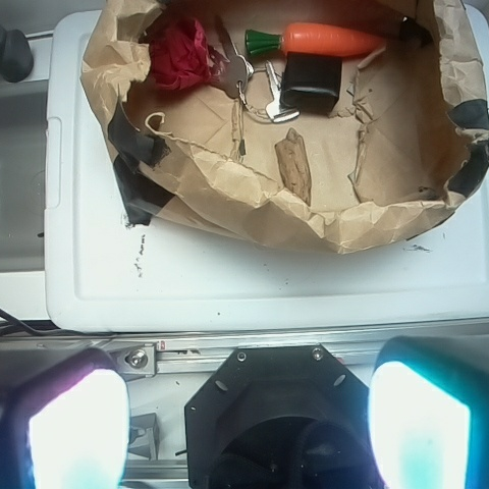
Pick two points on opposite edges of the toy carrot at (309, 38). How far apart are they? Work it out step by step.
True size ≈ 12.3 cm
Edges: (245, 38), (383, 40)
Size in pixels = sqrt((383 - 245)^2 + (40 - 38)^2) = 138 px
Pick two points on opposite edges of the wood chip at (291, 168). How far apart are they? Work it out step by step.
True size ≈ 2.5 cm
Edges: (279, 171), (308, 165)
Size in pixels = sqrt((308 - 279)^2 + (171 - 165)^2) = 30 px
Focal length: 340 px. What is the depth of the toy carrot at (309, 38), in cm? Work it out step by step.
Distance from the camera = focal length * true size / size in pixels = 340 * 12.3 / 138 = 30.3 cm
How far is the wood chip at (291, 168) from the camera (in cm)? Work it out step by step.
Distance from the camera = focal length * true size / size in pixels = 340 * 2.5 / 30 = 28.3 cm
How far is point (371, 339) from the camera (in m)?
0.281
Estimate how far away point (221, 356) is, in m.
0.285
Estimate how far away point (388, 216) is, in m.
0.174
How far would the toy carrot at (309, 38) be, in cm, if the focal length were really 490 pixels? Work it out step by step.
Distance from the camera = focal length * true size / size in pixels = 490 * 12.3 / 138 = 43.7 cm
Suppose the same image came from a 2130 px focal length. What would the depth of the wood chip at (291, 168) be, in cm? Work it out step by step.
Distance from the camera = focal length * true size / size in pixels = 2130 * 2.5 / 30 = 177.5 cm
